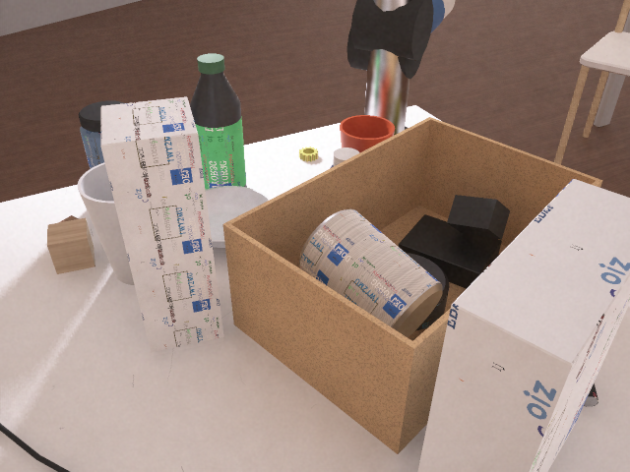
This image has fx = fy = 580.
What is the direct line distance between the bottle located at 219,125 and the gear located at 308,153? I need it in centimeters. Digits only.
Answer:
18.2
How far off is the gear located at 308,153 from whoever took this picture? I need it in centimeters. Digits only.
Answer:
81.7
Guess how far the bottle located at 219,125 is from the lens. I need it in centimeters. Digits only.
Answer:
66.6
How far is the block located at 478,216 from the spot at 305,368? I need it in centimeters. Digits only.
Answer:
23.9
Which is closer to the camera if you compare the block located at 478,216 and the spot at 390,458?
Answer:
spot at 390,458
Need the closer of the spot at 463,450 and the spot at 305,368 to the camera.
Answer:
spot at 463,450
